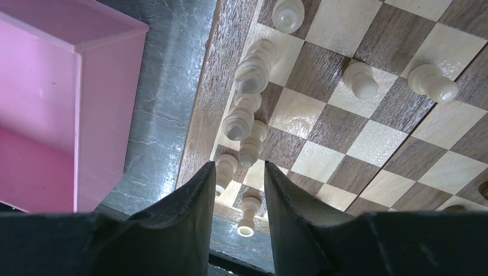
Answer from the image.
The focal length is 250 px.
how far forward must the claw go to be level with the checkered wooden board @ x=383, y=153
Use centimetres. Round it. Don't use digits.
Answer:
Two centimetres
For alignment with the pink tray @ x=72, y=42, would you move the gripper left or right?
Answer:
Left
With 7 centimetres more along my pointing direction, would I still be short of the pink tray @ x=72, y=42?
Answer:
No
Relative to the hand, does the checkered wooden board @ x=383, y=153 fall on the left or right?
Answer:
Right
